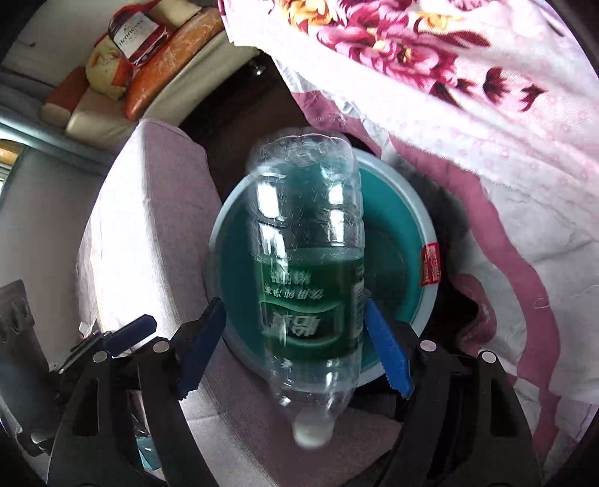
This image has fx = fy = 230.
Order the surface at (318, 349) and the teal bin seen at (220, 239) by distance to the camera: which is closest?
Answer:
the surface at (318, 349)
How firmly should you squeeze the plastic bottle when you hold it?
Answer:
Gently, so it doesn't crumple.
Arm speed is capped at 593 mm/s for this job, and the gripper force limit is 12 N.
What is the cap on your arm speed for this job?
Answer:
My arm speed is capped at 593 mm/s.
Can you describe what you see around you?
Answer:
A clear plastic bottle with a green label and a white cap is in front of a round teal bin. Pinkish-gray upholstery is on the left, and a floral pink and white fabric is on the right. Some packaged items rest on a cream surface at the upper left.
